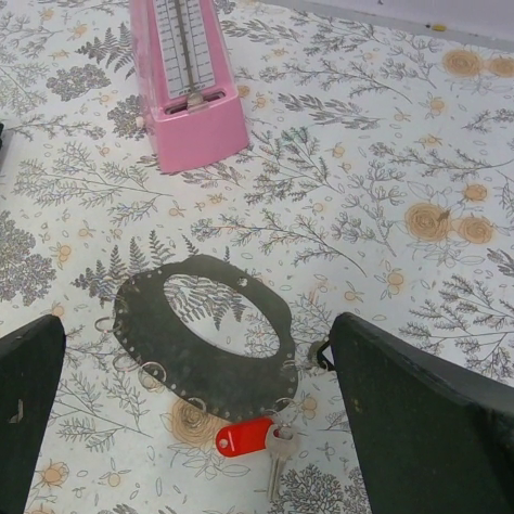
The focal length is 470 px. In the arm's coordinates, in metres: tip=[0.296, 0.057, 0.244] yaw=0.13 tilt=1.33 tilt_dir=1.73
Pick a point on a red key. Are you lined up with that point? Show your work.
Red key: at (241, 438)
Spot straight below the gripper: (231, 422)
Error right in the image ≈ 0.007 m
Error up in the image ≈ -0.012 m
Image right, in the arm's axes = (cos(yaw), sin(yaw)) = (cos(0.13), sin(0.13)) = (0.992, 0.130)
Image up, in the arm's axes = (-sin(yaw), cos(yaw)) = (-0.130, 0.992)
Move = error right × image right + error up × image up = 0.007 × (0.992, 0.130) + (-0.012) × (-0.130, 0.992) = (0.009, -0.011) m
Goal = tip + move = (0.296, 0.057) + (0.009, -0.011) = (0.305, 0.046) m
Distance to move = √(0.009² + (-0.011)²) = 0.014 m
Lined up (within 0.02 m)? 0.014 < 0.02, so yes
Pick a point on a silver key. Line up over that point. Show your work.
Silver key: at (282, 445)
Spot straight below the gripper: (231, 422)
Error right in the image ≈ 0.038 m
Error up in the image ≈ -0.016 m
Image right, in the arm's axes = (cos(yaw), sin(yaw)) = (cos(0.13), sin(0.13)) = (0.992, 0.130)
Image up, in the arm's axes = (-sin(yaw), cos(yaw)) = (-0.130, 0.992)
Move = error right × image right + error up × image up = 0.038 × (0.992, 0.130) + (-0.016) × (-0.130, 0.992) = (0.040, -0.011) m
Goal = tip + move = (0.296, 0.057) + (0.040, -0.011) = (0.336, 0.046) m
Distance to move = √(0.040² + (-0.011)²) = 0.041 m
Already lined up (within 0.02 m)? 0.041 ≥ 0.02, so no
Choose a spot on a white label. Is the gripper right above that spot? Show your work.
White label: at (187, 67)
Spot straight below the gripper: (231, 422)
Error right in the image ≈ -0.024 m
Error up in the image ≈ 0.267 m
Image right, in the arm's axes = (cos(yaw), sin(yaw)) = (cos(0.13), sin(0.13)) = (0.992, 0.130)
Image up, in the arm's axes = (-sin(yaw), cos(yaw)) = (-0.130, 0.992)
Move = error right × image right + error up × image up = -0.024 × (0.992, 0.130) + 0.267 × (-0.130, 0.992) = (-0.059, 0.262) m
Goal = tip + move = (0.296, 0.057) + (-0.059, 0.262) = (0.237, 0.319) m
Distance to move = √((-0.059)² + 0.262²) = 0.269 m
Lined up (within 0.02 m)? 0.269 ≥ 0.02, so no
